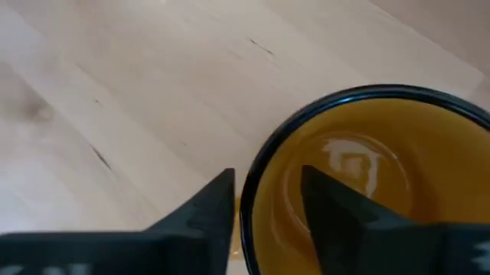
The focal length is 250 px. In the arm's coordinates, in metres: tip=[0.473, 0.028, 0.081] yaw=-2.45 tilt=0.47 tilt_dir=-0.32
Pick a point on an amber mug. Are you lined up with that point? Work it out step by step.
Amber mug: pixel (395, 137)
Going straight down, the gripper lands at: (268, 180)
Error right in the image ≈ 0.062 m
Error up in the image ≈ 0.020 m
Image right, in the arm's axes = (cos(yaw), sin(yaw)) = (cos(-2.45), sin(-2.45)) = (-0.770, -0.638)
Image up, in the arm's axes = (-sin(yaw), cos(yaw)) = (0.638, -0.770)
Move = error right * image right + error up * image up = 0.062 * (-0.770, -0.638) + 0.020 * (0.638, -0.770) = (-0.035, -0.055) m
New position = tip + move = (0.473, 0.028) + (-0.035, -0.055) = (0.438, -0.027) m
Length of the move = sqrt((-0.035)^2 + (-0.055)^2) = 0.065 m
Lined up (within 0.02 m)? 0.065 >= 0.02, so no
